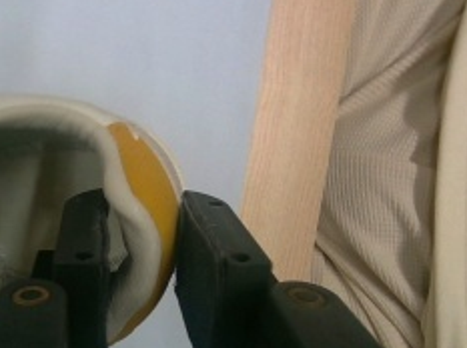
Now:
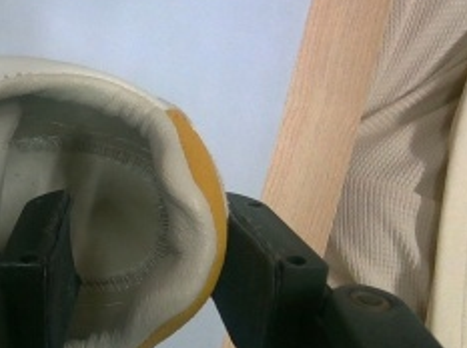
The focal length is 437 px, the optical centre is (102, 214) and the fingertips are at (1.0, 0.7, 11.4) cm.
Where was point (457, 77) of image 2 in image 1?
[445, 39]
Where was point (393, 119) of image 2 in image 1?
[385, 87]
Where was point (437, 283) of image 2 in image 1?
[437, 247]
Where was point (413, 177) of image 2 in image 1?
[407, 146]
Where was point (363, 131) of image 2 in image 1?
[354, 103]
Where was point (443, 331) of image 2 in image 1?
[448, 293]
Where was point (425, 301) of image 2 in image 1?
[429, 266]
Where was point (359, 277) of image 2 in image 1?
[361, 248]
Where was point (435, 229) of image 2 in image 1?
[433, 195]
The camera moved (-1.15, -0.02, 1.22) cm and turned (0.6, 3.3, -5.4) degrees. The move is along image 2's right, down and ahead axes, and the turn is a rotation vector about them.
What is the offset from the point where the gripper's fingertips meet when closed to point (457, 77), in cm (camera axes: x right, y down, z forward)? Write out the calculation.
Same point in image 1: (445, 39)
Lens distortion: small
Corrected for the turn = (445, 39) rotated by (-0.6, -3.3, 5.4) degrees = (419, 82)
Shift in x = 419 - 457 = -38 px
Pixels from centre = 419 - 102 = 317 px
Depth = (focal length * move right - pixels from centre * move ahead) / shift = (437 * (-1.15) - 317 * 1.22) / (-38) = (-502.55 - 386.74) / (-38) = -889.29 / (-38) = 23.4 cm
Right of the camera ~ 19.3 cm
Down from the camera ~ -7.5 cm
From the fingertips = (right, down, depth) - fingertips = (19.3, -7.5, 23.4) - (1.0, 0.7, 11.4) = (18.3, -8.2, 12.0) cm
Would closing now pinch that exact spot? no
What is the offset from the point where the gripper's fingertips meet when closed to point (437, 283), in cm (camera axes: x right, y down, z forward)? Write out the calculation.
Same point in image 1: (437, 247)
Lens distortion: small
Corrected for the turn = (437, 247) rotated by (-0.6, -3.3, 5.4) degrees = (395, 279)
Shift in x = 395 - 437 = -42 px
Pixels from centre = 395 - 102 = 293 px
Depth = (focal length * move right - pixels from centre * move ahead) / shift = (437 * (-1.15) - 293 * 1.22) / (-42) = (-502.55 - 357.46) / (-42) = -860.01 / (-42) = 20.5 cm
Right of the camera ~ 15.9 cm
Down from the camera ~ 3.3 cm
From the fingertips = (right, down, depth) - fingertips = (15.9, 3.3, 20.5) - (1.0, 0.7, 11.4) = (14.9, 2.6, 9.1) cm
Would closing now pinch that exact spot? no
